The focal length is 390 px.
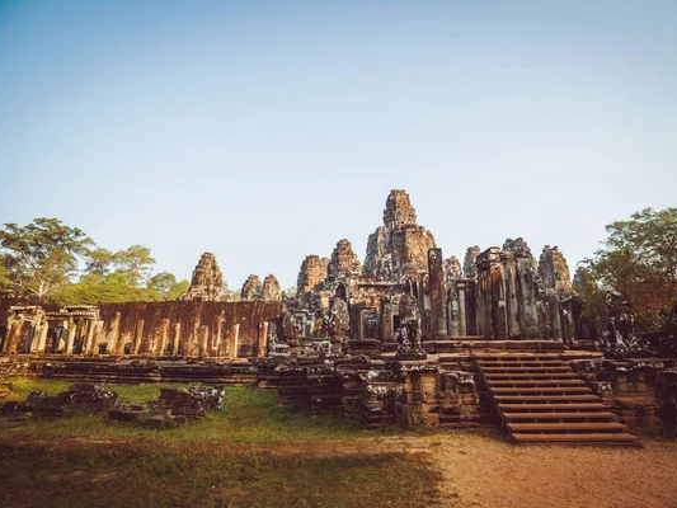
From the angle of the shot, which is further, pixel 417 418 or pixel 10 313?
pixel 10 313

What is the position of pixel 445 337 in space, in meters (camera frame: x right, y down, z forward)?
(3.89, 3.04, 14.00)

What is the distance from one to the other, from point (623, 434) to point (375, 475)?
13.4 feet

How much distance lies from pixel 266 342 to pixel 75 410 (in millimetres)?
12613

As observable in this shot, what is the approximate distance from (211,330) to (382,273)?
21384mm

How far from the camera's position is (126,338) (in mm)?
23465

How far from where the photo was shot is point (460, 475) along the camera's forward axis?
4.68 metres

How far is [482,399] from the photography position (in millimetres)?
7068

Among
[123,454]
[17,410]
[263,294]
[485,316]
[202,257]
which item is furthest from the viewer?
[263,294]

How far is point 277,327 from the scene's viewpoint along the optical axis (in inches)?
819

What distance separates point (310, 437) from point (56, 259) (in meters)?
40.3

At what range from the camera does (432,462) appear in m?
5.06

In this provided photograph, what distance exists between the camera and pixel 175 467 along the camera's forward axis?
506cm

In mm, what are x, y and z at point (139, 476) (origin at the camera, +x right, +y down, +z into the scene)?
(-2450, 2753, 4893)

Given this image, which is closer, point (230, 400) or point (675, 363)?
point (675, 363)

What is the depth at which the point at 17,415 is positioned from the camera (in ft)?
27.7

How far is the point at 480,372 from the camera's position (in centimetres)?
749

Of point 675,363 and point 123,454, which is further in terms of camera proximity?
point 675,363

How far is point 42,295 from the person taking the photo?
35.1 m

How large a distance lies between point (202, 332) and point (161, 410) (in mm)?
14939

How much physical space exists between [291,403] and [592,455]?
259 inches

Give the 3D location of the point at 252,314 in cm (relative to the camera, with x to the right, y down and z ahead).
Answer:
(-507, 359, 2321)

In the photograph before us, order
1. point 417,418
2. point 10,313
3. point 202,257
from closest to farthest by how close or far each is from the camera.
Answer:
point 417,418 < point 10,313 < point 202,257
